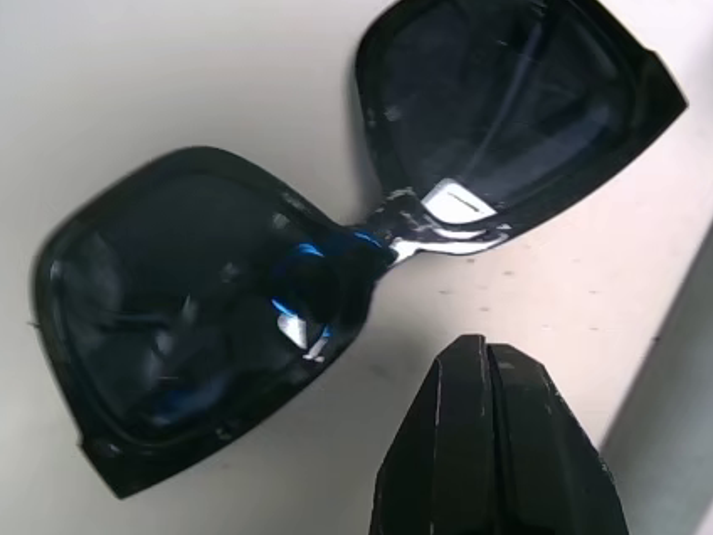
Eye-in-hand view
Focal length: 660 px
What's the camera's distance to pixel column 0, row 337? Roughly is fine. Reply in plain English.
Pixel column 0, row 337 sits 14 cm from the camera.
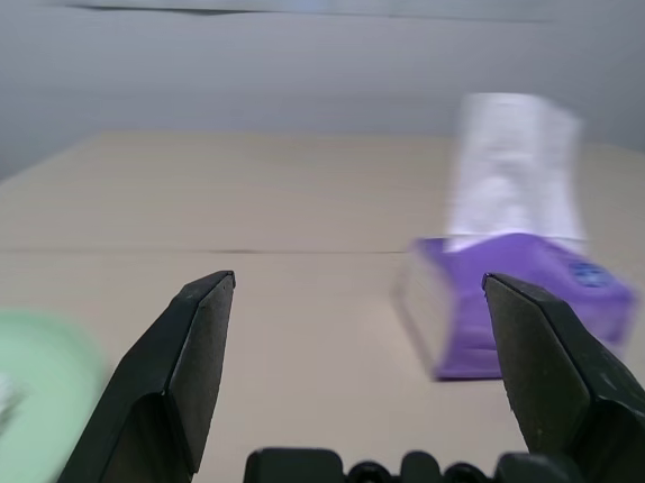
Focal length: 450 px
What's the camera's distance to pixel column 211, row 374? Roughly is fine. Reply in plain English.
Pixel column 211, row 374 sits 10 cm from the camera.
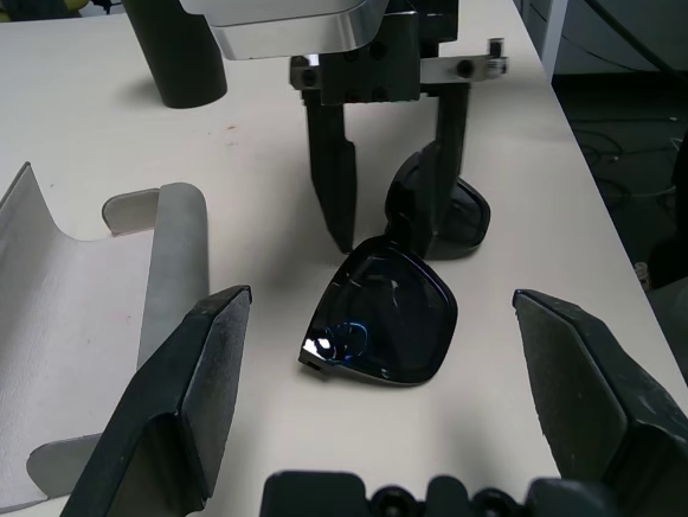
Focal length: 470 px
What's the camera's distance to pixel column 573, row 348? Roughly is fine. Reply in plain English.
Pixel column 573, row 348 sits 9 cm from the camera.
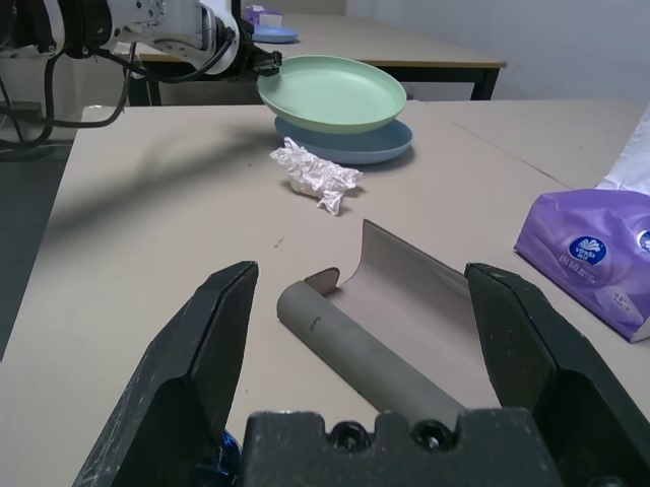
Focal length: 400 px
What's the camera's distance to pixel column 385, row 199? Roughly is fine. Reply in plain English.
Pixel column 385, row 199 sits 43 cm from the camera.
